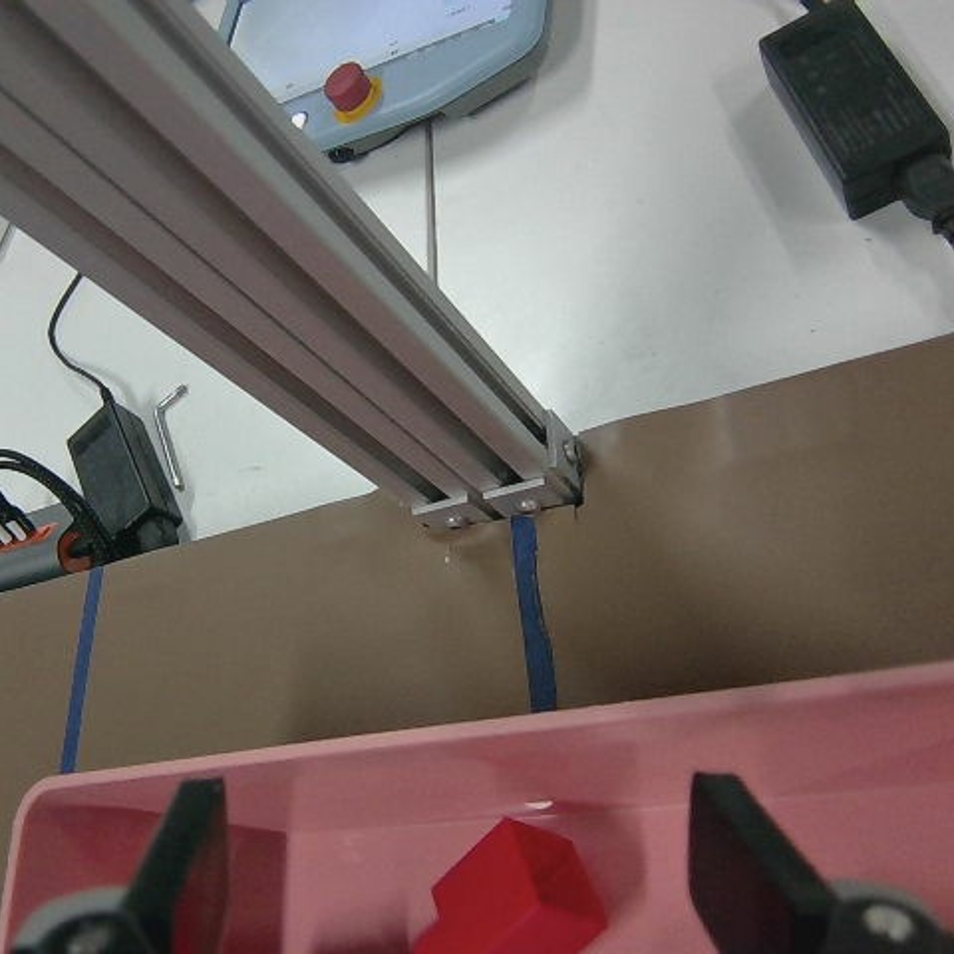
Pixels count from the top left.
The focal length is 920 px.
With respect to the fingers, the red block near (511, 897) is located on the right.
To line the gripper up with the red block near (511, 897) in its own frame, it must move 8.3 cm down.
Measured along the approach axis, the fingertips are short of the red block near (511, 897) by 11.3 cm.
